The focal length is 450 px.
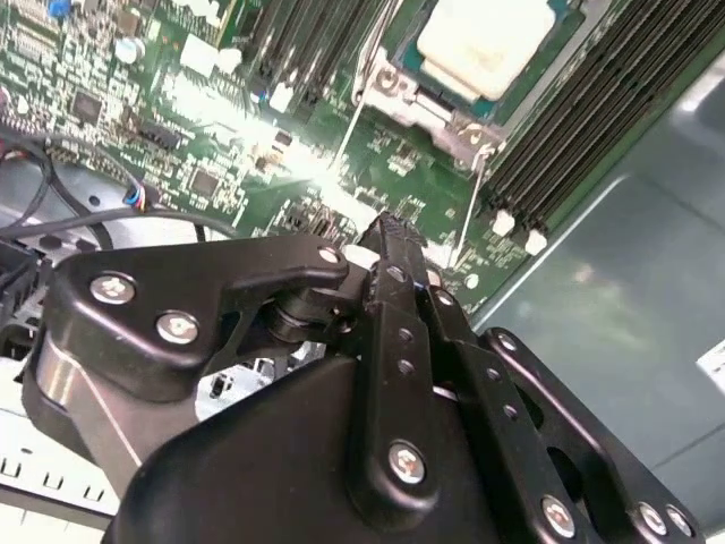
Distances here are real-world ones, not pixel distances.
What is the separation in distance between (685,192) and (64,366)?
0.677 feet

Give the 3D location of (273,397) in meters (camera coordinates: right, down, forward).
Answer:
(-0.014, 0.020, 0.070)

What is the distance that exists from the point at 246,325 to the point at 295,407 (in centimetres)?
3.3

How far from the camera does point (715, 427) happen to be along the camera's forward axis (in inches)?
5.05

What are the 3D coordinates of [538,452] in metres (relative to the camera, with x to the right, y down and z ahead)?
(0.031, 0.032, 0.078)

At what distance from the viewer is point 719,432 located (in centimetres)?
12.7

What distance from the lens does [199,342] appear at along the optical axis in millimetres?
69

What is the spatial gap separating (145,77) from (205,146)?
0.036 metres

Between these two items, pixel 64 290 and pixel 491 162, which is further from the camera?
pixel 491 162

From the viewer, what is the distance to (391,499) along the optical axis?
0.057 meters

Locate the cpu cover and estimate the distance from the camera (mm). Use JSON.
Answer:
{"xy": [448, 121], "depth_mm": 193}

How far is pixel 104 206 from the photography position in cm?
23.7

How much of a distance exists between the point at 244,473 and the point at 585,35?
0.666ft

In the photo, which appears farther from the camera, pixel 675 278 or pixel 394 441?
pixel 675 278

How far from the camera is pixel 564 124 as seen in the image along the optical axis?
0.651 ft

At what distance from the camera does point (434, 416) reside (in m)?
0.074

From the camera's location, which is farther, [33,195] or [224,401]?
[33,195]

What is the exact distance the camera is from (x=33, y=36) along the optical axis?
7.15 inches
